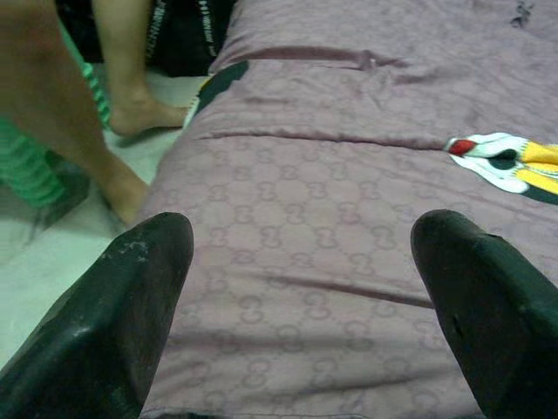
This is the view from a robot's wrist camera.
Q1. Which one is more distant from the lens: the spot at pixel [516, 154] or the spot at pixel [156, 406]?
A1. the spot at pixel [516, 154]

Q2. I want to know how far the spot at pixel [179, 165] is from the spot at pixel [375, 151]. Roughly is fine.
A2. 15 cm

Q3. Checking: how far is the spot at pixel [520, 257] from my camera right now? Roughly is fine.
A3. 7 cm

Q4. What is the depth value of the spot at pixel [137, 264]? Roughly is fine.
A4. 7 cm

